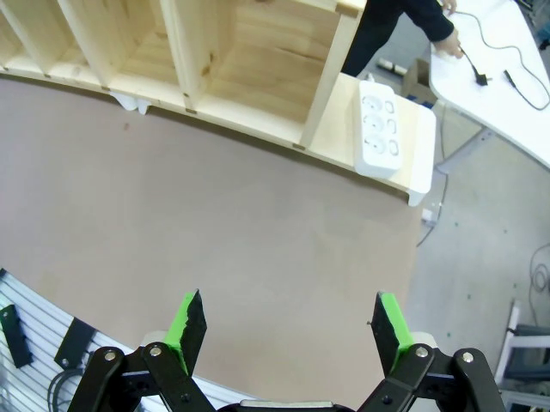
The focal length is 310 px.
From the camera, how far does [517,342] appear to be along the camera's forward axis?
1301 millimetres

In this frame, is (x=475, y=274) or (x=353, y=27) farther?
(x=475, y=274)

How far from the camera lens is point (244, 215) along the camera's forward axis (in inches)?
20.38

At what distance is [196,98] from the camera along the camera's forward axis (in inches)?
18.59

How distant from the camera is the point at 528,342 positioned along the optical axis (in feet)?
3.996

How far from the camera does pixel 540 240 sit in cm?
166.6

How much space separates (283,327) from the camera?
0.470 metres

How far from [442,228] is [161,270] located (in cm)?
156.4

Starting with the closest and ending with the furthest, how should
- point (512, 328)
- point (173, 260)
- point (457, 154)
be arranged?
point (173, 260) → point (457, 154) → point (512, 328)

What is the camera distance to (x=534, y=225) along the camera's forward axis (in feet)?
5.559

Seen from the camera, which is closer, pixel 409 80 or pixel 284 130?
pixel 284 130

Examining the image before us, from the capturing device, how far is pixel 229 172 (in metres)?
0.536

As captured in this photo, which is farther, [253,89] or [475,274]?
[475,274]

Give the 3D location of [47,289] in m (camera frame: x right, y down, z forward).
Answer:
(-0.407, 0.137, 0.438)

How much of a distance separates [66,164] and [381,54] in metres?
2.075

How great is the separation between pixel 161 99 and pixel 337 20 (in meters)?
0.323

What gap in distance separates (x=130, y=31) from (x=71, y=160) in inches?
10.81

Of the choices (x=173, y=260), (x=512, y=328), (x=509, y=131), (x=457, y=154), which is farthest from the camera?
(x=512, y=328)

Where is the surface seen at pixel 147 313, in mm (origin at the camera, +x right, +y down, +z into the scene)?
(-206, 162, 453)

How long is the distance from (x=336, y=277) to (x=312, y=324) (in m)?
0.088

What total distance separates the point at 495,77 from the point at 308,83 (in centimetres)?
70.3

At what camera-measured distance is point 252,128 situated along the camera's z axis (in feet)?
1.600

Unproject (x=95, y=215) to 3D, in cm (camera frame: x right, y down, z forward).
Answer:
(-31.8, 0.5, 48.8)
